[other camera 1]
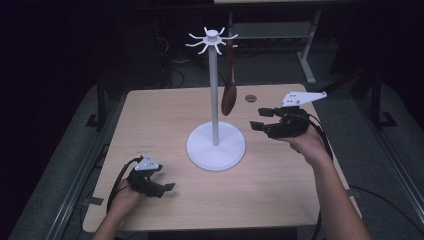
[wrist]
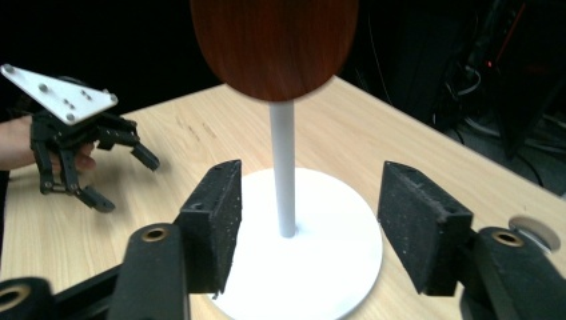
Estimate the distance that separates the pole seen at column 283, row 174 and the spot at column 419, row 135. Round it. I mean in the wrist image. about 32 centimeters
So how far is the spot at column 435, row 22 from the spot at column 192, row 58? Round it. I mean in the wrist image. about 97 centimeters
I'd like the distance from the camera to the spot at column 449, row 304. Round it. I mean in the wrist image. about 27 centimeters
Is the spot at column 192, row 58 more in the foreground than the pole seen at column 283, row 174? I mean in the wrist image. no
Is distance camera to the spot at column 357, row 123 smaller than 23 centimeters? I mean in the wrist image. no
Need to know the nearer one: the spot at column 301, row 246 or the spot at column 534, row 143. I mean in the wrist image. the spot at column 301, row 246
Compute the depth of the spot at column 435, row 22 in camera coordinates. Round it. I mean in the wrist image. about 115 centimeters
